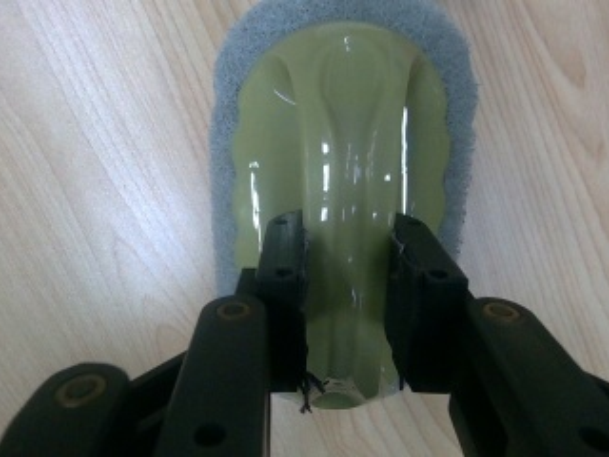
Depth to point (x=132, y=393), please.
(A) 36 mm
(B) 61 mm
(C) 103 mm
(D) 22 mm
B

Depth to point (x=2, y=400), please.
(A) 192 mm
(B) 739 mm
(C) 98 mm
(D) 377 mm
A

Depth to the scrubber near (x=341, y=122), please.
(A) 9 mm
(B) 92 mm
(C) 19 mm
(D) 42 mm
B

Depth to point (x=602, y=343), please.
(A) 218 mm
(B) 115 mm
A

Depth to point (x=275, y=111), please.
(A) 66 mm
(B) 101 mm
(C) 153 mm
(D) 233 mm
B

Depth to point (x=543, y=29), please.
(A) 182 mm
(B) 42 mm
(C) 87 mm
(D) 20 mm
A

